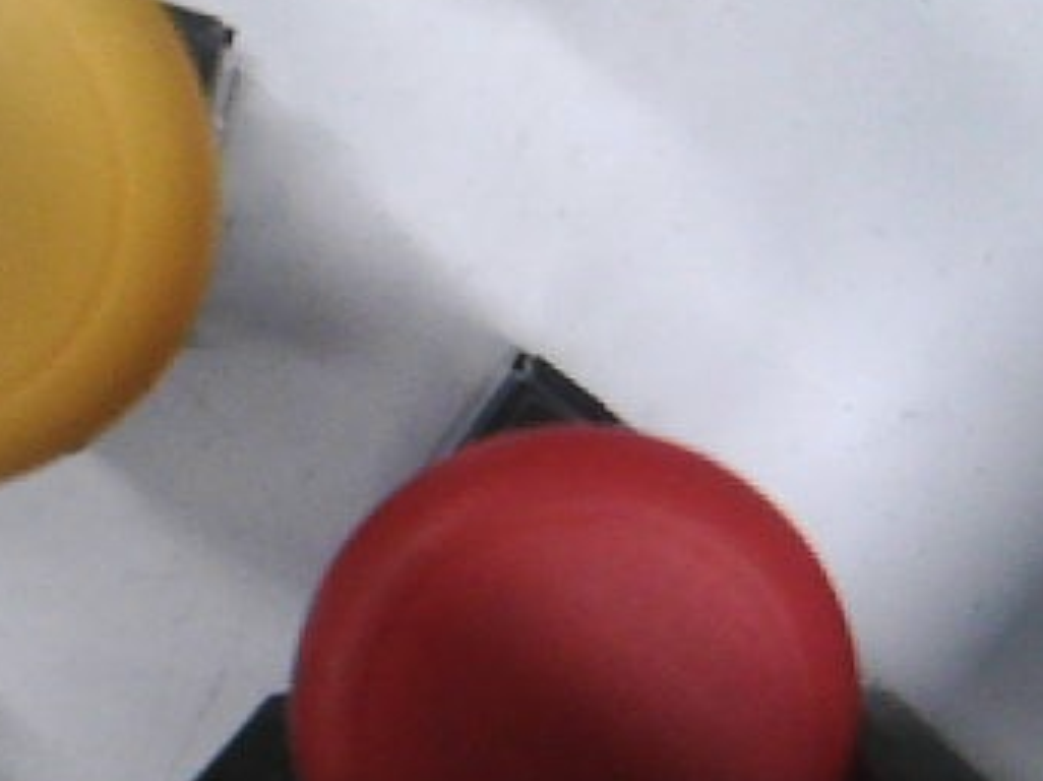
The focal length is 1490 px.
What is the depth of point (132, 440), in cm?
16.5
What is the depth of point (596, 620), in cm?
9.9
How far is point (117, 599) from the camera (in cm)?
16.8
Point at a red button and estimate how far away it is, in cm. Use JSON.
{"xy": [580, 697], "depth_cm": 9.9}
